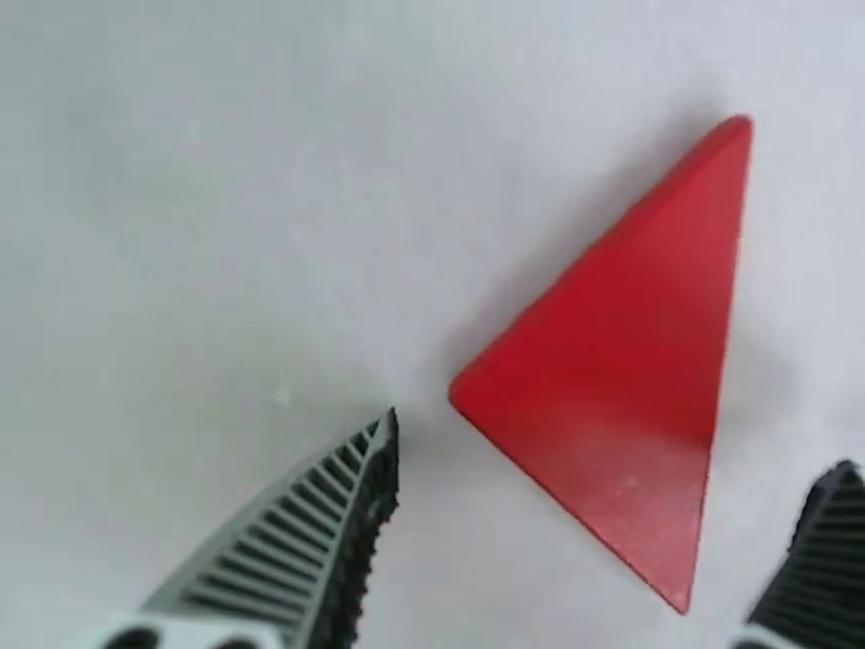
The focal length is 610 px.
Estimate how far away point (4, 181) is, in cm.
11.2
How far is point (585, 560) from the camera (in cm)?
13.7
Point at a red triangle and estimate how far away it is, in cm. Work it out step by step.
Position in the image: (622, 365)
Edges: (500, 334), (722, 366)
Apparent span = sqrt((722 - 500)**2 + (366 - 334)**2) = 224 px
Physical span ~ 4.3 cm
Depth = focal length * physical span / apparent span = 610 * 4.3 / 224 = 11.7 cm
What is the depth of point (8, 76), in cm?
10.6
